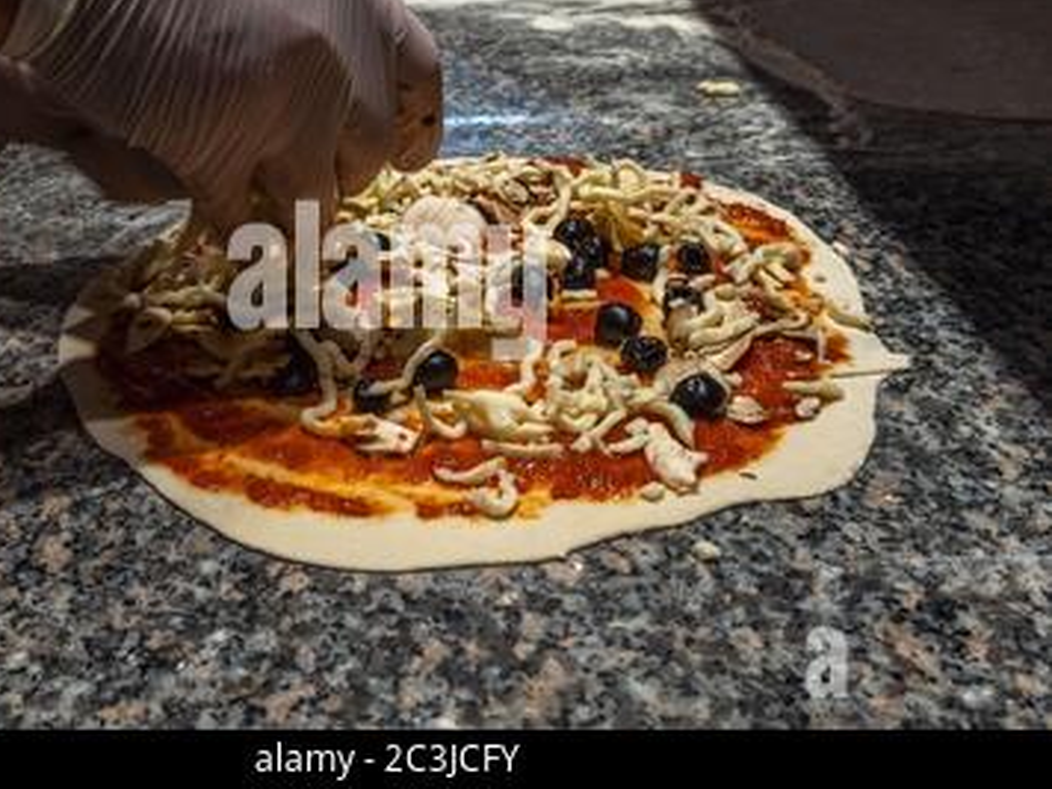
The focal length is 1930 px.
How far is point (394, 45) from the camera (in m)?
0.858
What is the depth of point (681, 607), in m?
0.713
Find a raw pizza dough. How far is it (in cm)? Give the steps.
Position in the image: (503, 539)
Edge pixels: (107, 450), (870, 432)
Apparent size = sqrt((870 - 107)^2 + (450 - 432)^2) = 763 px
Actual size: about 30.0 cm
Distance from the camera = focal length * actual size / apparent size = 1930 * 30.0 / 763 = 75.9 cm
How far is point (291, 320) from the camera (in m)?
0.886
